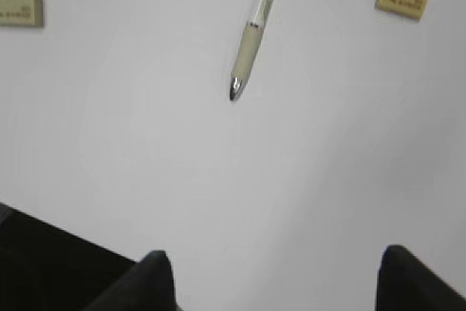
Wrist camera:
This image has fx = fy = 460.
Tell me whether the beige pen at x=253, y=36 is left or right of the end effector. left
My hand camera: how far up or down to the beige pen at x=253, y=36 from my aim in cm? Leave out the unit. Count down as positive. -3
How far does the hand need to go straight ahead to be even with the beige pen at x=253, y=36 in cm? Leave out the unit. 23
